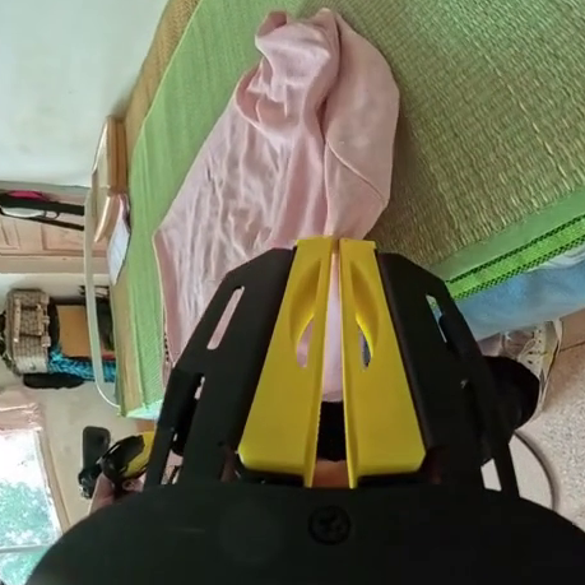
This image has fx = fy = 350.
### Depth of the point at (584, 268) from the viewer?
Somewhere near 15.0 cm.

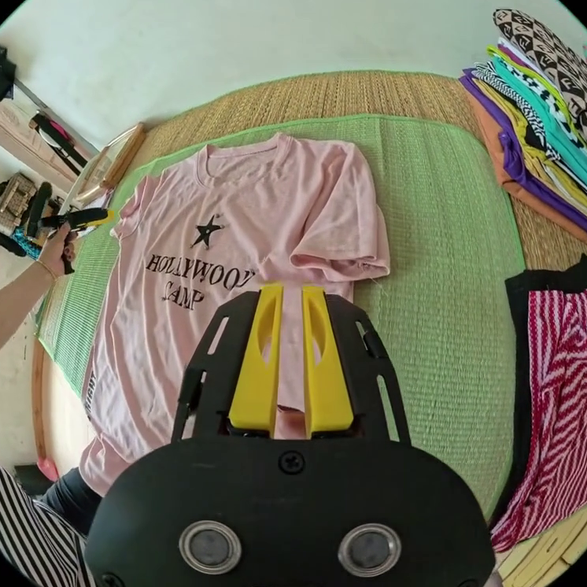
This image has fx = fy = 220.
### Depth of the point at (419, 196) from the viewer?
Somewhere near 24.9 cm.

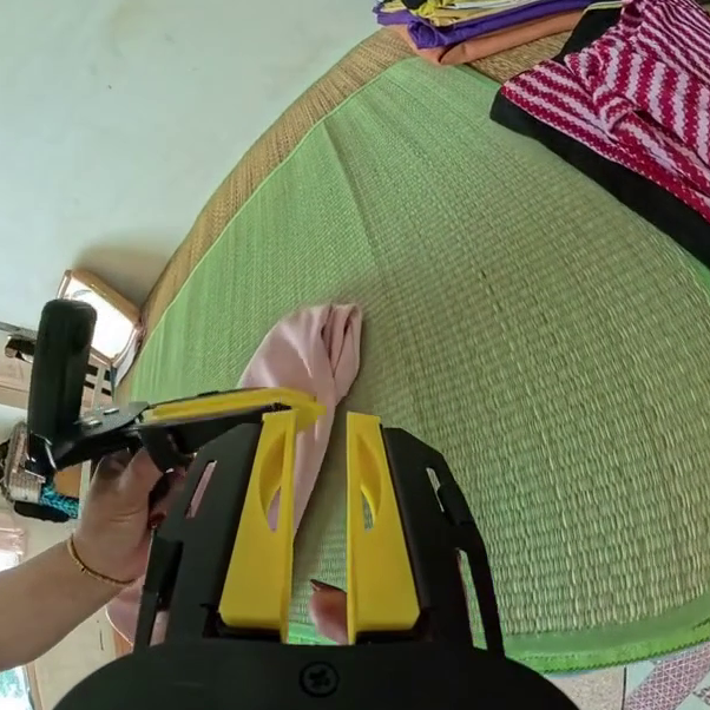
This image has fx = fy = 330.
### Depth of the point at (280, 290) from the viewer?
Somewhere near 38.5 cm.

